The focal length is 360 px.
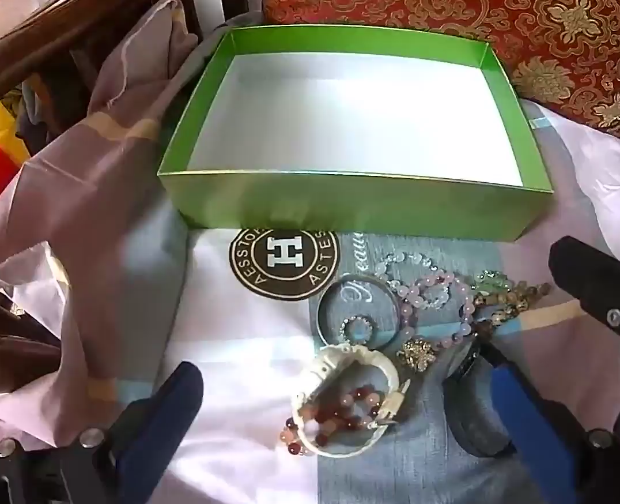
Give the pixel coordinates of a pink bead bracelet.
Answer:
[438,301]

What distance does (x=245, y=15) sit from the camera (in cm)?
38.9

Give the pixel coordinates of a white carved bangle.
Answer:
(340,361)

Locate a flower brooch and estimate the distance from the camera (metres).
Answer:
(418, 356), 0.212 metres

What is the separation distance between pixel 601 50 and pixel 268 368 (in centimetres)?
42.9

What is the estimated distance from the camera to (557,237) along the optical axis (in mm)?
254

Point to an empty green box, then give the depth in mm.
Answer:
(352, 209), 242 mm

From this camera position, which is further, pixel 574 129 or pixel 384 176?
pixel 574 129

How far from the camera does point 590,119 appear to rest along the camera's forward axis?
0.999 feet

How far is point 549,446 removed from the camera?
0.064 meters

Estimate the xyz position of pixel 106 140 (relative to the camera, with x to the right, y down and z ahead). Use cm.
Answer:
(-14.7, -7.9, 21.3)

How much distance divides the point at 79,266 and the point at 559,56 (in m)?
0.462

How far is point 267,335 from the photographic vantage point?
23.2 centimetres

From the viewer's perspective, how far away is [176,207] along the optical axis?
0.837 feet

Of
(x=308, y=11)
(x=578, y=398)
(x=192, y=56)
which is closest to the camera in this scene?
(x=578, y=398)

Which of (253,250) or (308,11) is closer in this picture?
(253,250)

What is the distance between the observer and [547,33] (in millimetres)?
236

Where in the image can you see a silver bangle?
(325,294)

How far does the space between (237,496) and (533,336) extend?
0.235m

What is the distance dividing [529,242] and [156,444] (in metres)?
0.294

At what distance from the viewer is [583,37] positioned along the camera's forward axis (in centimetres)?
22.0

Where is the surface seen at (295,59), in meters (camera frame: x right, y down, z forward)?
(-0.020, -0.206, 0.340)
